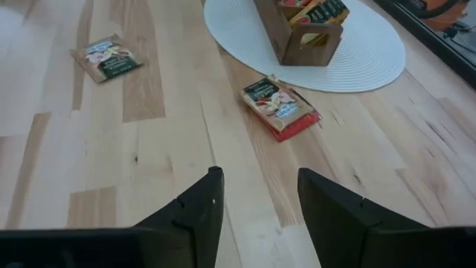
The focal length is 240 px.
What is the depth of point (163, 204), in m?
0.217
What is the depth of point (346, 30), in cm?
44.7
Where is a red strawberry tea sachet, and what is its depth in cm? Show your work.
Pixel: (288, 115)
Edge pixels: (260, 80), (301, 131)
Apparent span = √((301 - 260)² + (131 - 80)²) = 65 px
Actual span ≈ 8.5 cm
Depth = focal length × actual span / apparent span = 240 × 8.5 / 65 = 31.4 cm
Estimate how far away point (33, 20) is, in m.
0.344
